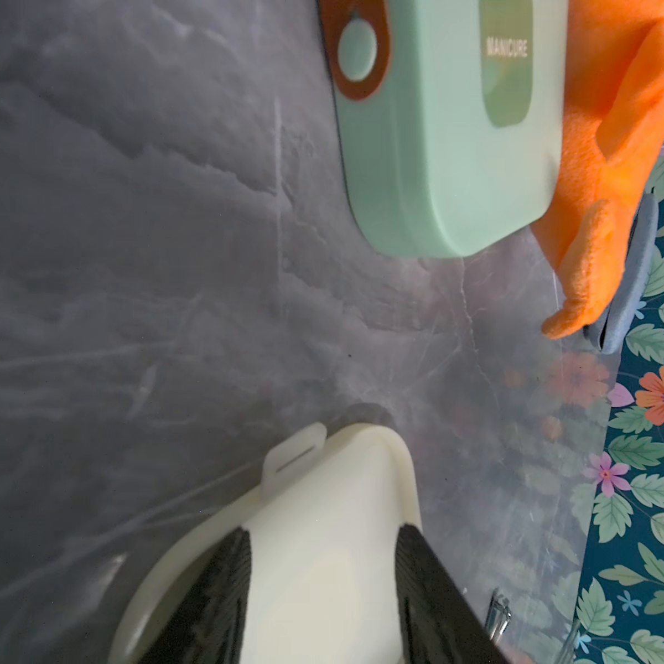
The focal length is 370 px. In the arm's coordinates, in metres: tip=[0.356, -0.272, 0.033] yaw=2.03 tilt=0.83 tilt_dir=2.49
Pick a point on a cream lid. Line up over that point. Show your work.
Cream lid: at (332, 488)
Spot straight below the gripper: (288, 513)
Gap right in the picture ≈ 0.017 m
Gap up in the picture ≈ 0.001 m
Picture right, in the arm's axes = (cos(yaw), sin(yaw)) = (cos(2.03), sin(2.03)) = (-0.443, 0.896)
Picture up, in the arm's axes = (-sin(yaw), cos(yaw)) = (-0.896, -0.443)
Move = gap right · picture right + gap up · picture up = 0.017 · (-0.443, 0.896) + 0.001 · (-0.896, -0.443) = (-0.008, 0.015) m
New position = tip + move = (0.356, -0.272) + (-0.008, 0.015) = (0.348, -0.257) m
Length of the move = √((-0.008)² + 0.015²) = 0.017 m
Lined up already (within 0.02 m)? 0.017 < 0.02, so yes
